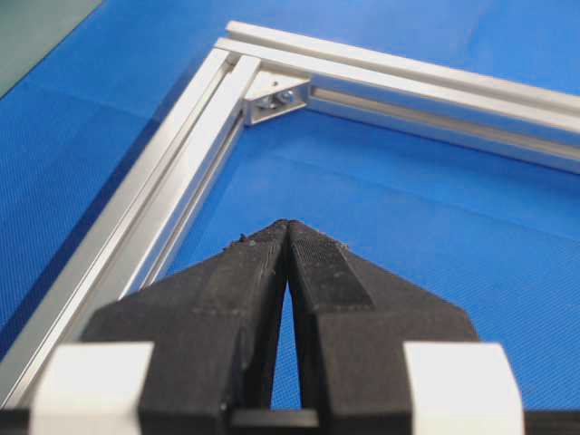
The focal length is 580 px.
camera depth of the point at (469, 139): 31.2 centimetres.
the point at (140, 143) z distance from camera: 31.1 centimetres.
farther from viewpoint the point at (570, 273) vs the point at (468, 330): The point at (570, 273).
the point at (124, 389) z-depth: 6.3 centimetres.
Distance (the point at (570, 273), the point at (468, 330)): 23.0 centimetres.
true distance the point at (124, 389) to the point at (140, 143): 26.1 centimetres.
the point at (70, 69) vs the point at (571, 263) nearer: The point at (571, 263).
distance the point at (70, 69) to the point at (469, 139): 23.8 centimetres.
